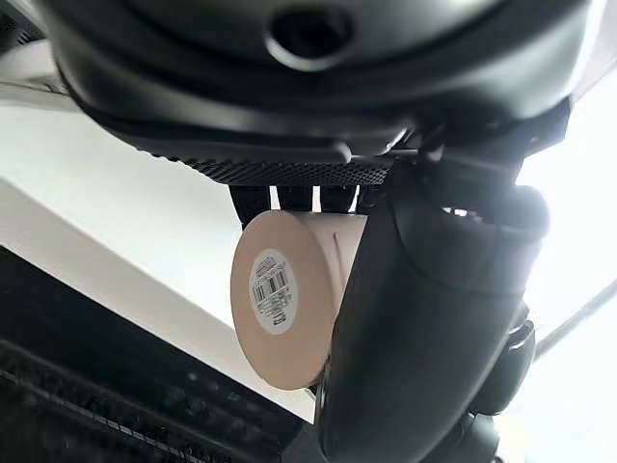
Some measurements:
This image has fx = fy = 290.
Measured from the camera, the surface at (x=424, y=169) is 6 cm away.
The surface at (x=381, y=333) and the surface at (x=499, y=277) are 3 cm apart.
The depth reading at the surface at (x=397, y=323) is 7 cm.
